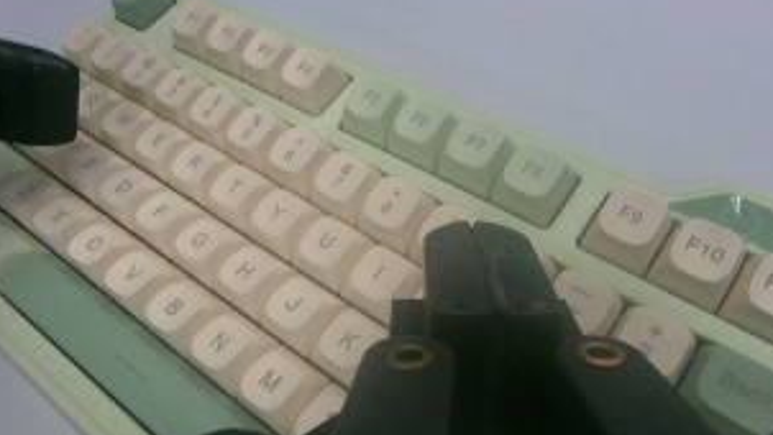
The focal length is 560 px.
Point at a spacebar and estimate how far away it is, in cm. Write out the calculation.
Position in the image: (154, 382)
Edges: (104, 388), (149, 333)
Apparent size = √((149 − 104)² + (388 − 333)²) = 71 px
Physical size ≈ 1.8 cm
Depth = focal length × physical size / apparent size = 560 × 1.8 / 71 = 14.2 cm
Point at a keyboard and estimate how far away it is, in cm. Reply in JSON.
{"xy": [177, 257], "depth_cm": 15.9}
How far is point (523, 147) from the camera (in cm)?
15.1
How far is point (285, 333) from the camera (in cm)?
14.3
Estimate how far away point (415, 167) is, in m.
0.166
